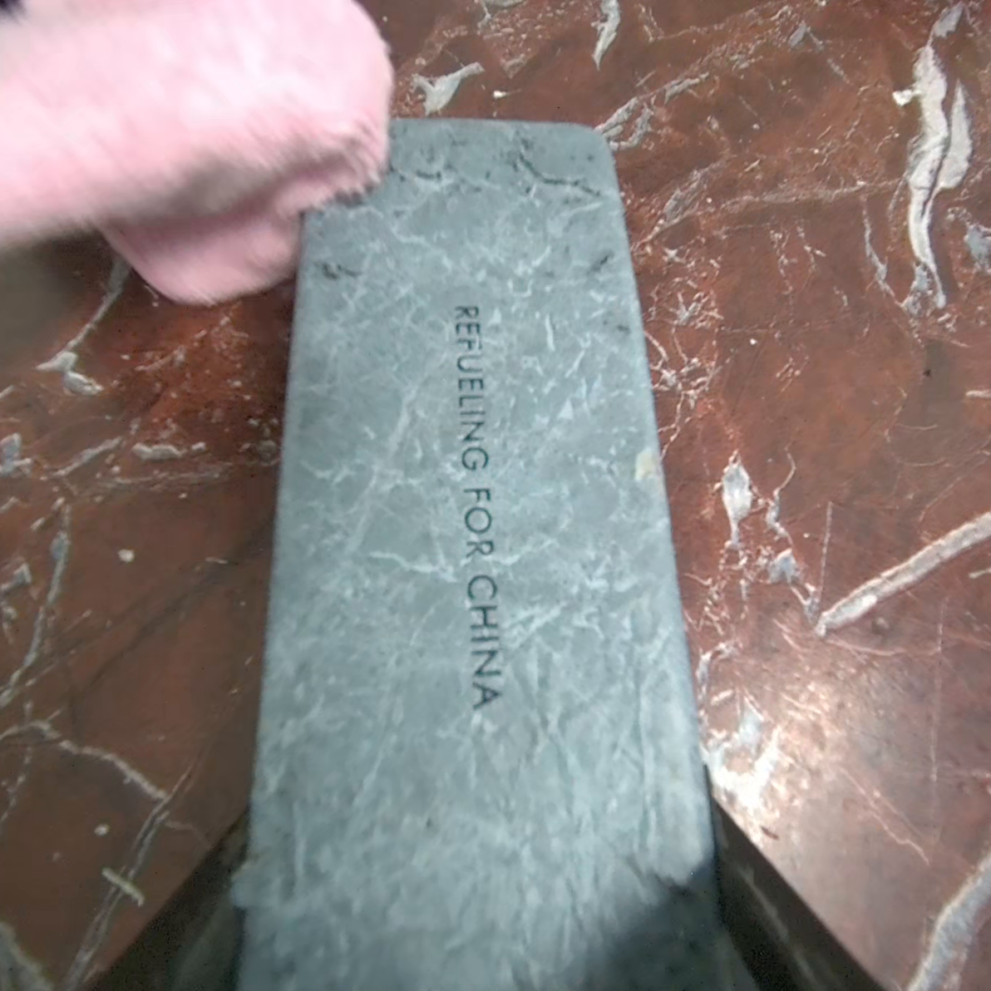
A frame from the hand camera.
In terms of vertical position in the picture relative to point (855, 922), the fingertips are further up.
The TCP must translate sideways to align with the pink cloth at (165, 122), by 50 mm left.
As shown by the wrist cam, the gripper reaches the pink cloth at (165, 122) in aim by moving up.
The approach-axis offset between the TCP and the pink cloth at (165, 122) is 42 mm.
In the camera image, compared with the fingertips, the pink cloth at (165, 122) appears higher.
